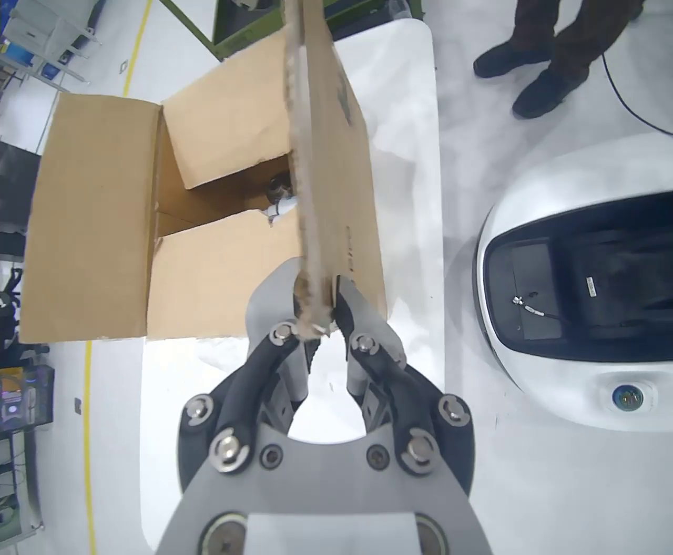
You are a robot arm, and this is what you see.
What is the true 3D distance from point x=219, y=489 to point x=427, y=395? Point x=219, y=489 and point x=427, y=395 sit about 0.062 meters from each other.
whats closer to the camera point x=451, y=105 or point x=537, y=231 Out of point x=451, y=105 and point x=537, y=231, closest to the camera is point x=537, y=231.
Camera distance of point x=74, y=153? Point x=74, y=153 appears at a camera distance of 0.276 meters.
Estimate the real-world distance between point x=172, y=361 and point x=537, y=231. A straight line from point x=172, y=361 to point x=537, y=231 would be 0.834 meters long.
What is the depth value of point x=427, y=395? In this image, the depth of point x=427, y=395 is roughly 0.079 meters.
Point x=401, y=376 closer than point x=172, y=361? True or false? True.
